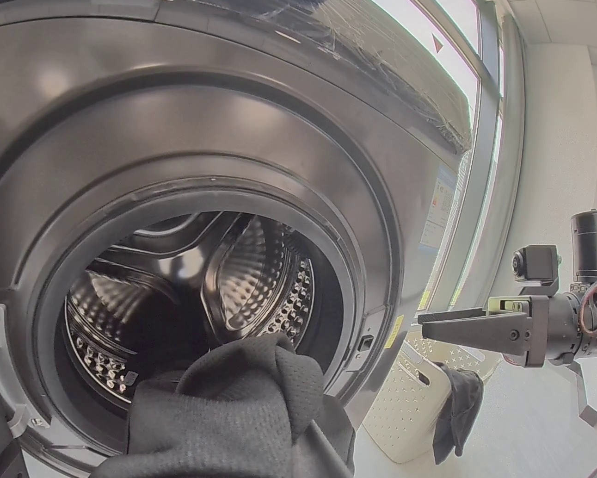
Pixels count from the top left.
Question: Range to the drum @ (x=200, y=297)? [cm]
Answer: 45.1 cm.

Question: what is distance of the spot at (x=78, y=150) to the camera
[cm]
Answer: Around 10.4 cm.

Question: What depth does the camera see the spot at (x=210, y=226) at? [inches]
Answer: Depth: 17.0 in.

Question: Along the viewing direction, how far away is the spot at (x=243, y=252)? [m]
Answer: Close to 0.506 m.

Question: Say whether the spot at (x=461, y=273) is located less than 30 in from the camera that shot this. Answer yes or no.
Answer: no

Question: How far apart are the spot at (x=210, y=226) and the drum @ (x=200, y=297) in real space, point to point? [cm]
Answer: The distance is about 14.7 cm.

